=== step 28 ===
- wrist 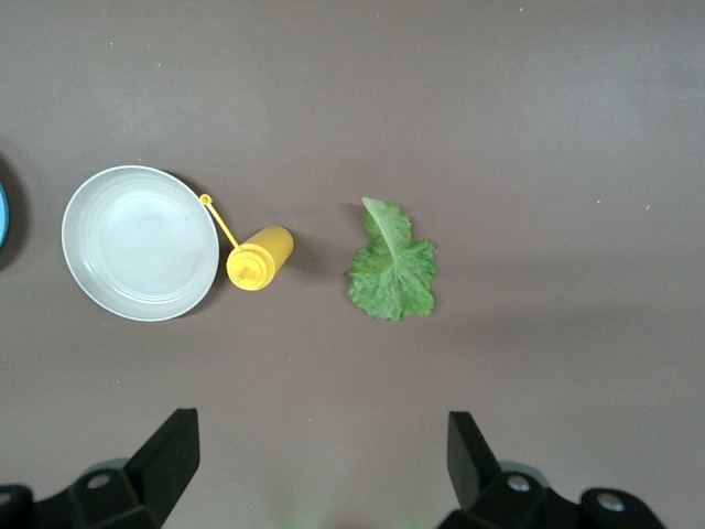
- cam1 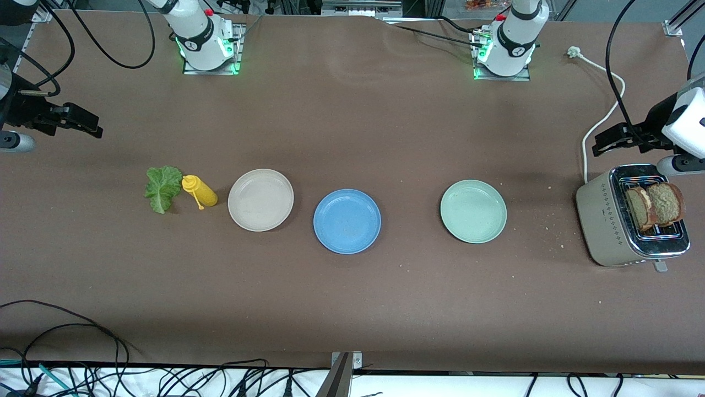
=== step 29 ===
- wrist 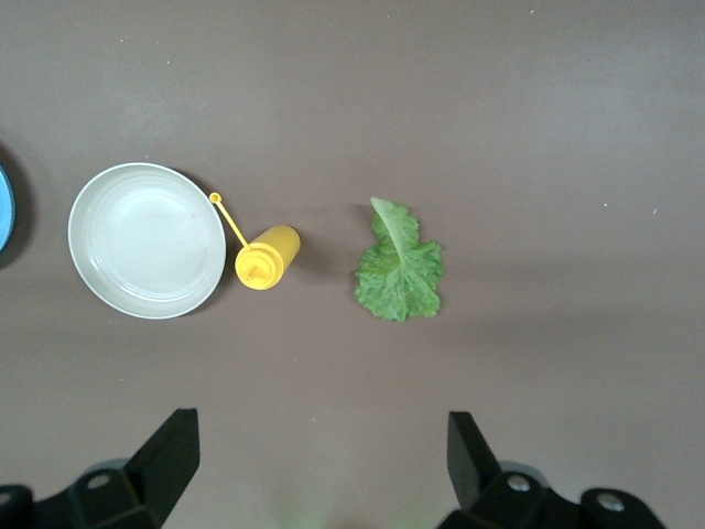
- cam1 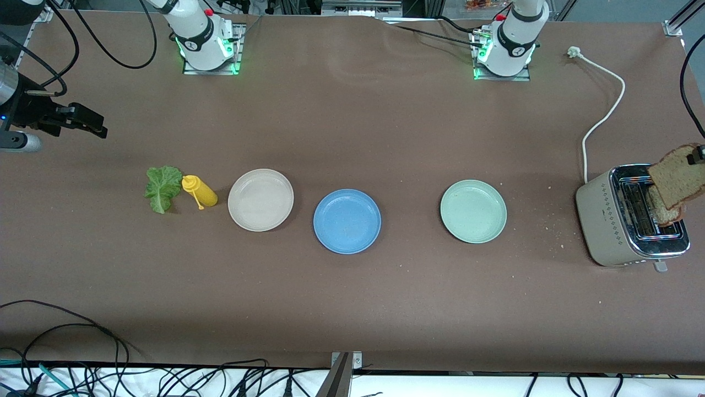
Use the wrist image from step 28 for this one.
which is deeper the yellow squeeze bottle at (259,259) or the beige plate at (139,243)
the beige plate
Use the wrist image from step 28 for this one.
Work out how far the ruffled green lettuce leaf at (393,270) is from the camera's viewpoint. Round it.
21 inches
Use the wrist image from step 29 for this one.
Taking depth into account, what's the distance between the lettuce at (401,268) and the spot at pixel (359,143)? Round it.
6 inches
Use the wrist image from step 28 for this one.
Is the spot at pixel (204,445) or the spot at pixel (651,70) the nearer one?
the spot at pixel (651,70)
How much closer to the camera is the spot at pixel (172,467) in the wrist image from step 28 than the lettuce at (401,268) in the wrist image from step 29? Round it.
16 inches
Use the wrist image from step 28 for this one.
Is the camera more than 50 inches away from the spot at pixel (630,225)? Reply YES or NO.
NO
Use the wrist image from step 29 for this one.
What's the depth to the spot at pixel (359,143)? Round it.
21 inches
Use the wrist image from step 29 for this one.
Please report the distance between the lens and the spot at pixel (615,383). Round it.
23 inches
